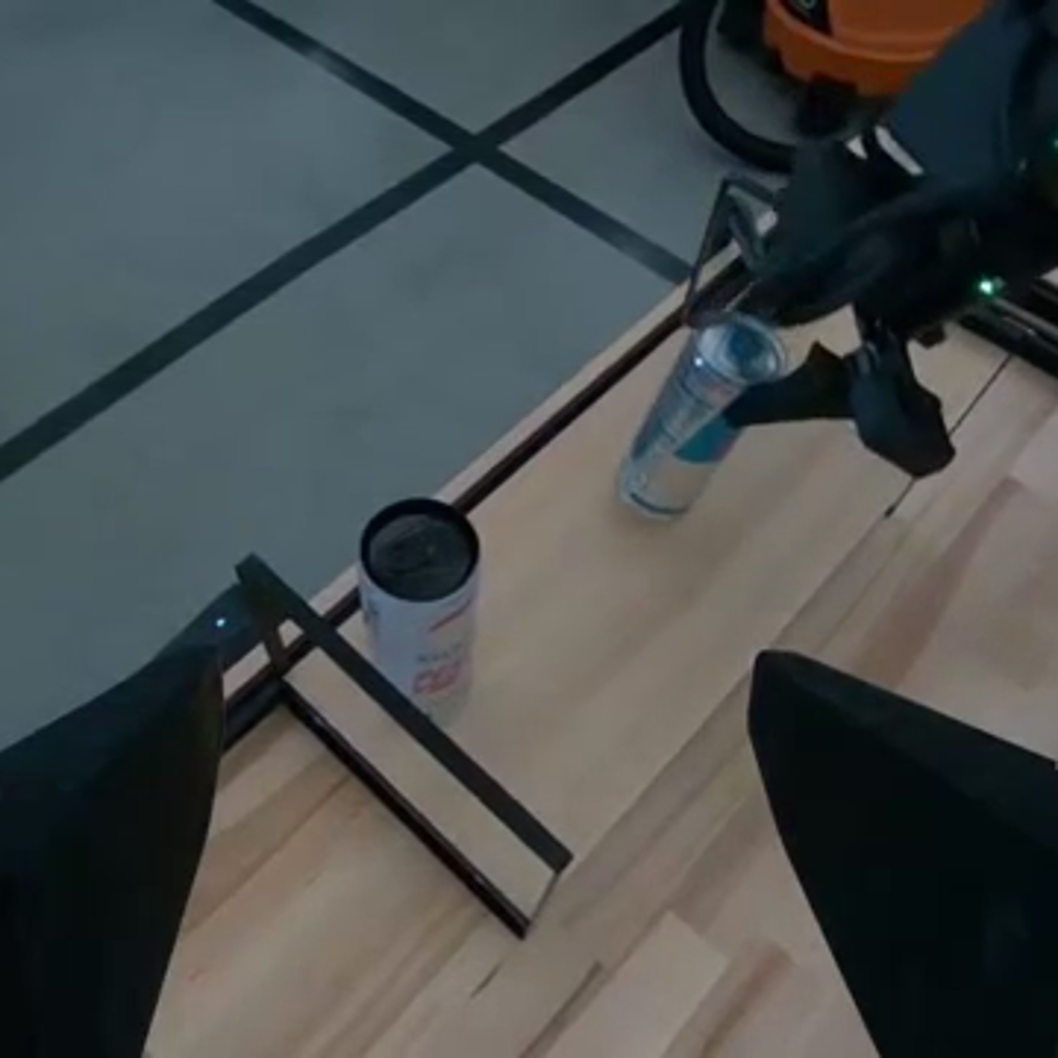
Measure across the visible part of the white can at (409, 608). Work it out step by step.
Real size: about 5.2 cm
Opposite edges: (362, 608), (474, 608)
Size in the image = 474 - 362 = 112 px
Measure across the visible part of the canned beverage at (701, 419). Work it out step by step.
Real size: about 4.9 cm
Opposite edges: (662, 392), (732, 440)
Size in the image = sqrt((732 - 662)^2 + (440 - 392)^2) = 85 px
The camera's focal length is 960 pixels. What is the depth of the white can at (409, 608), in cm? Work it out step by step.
Distance from the camera = focal length * real size / size in the image = 960 * 5.2 / 112 = 44.6 cm
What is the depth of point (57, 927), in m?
0.066
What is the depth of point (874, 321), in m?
0.448
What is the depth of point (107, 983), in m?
0.074
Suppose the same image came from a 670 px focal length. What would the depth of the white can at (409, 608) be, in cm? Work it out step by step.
Distance from the camera = focal length * real size / size in the image = 670 * 5.2 / 112 = 31.1 cm
